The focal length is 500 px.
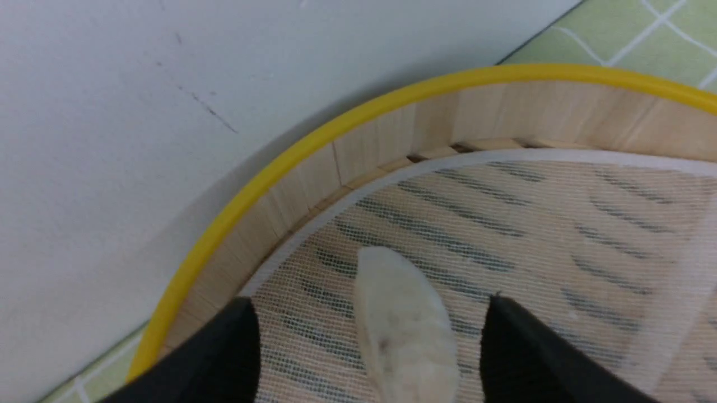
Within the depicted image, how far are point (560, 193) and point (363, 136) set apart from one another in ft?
0.271

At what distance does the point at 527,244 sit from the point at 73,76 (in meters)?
0.154

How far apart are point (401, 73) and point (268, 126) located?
6.2 centimetres

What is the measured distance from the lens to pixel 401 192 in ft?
0.656

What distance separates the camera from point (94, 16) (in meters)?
0.099

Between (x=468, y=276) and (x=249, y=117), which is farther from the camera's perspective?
(x=468, y=276)

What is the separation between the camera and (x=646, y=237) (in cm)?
18.7

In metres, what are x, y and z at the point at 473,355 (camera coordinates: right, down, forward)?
(0.038, 0.050, 0.173)

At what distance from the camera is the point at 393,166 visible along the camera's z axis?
202 mm

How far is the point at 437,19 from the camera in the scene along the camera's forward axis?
7.32 inches

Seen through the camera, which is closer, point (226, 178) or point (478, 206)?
point (226, 178)

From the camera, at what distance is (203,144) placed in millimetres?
149

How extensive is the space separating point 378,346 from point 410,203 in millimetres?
57

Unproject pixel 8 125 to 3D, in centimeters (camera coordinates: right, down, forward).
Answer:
(-7.2, -1.7, 10.4)

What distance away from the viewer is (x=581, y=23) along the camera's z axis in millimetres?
273

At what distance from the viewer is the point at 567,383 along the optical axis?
3.11 inches

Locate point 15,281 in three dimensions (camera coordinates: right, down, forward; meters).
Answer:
(-0.095, 0.020, 0.140)

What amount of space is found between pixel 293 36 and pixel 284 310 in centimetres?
9.2

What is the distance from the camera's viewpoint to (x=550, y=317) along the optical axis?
0.178 metres

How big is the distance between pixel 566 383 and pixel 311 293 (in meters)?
0.113

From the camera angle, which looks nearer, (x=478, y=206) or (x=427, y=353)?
(x=427, y=353)
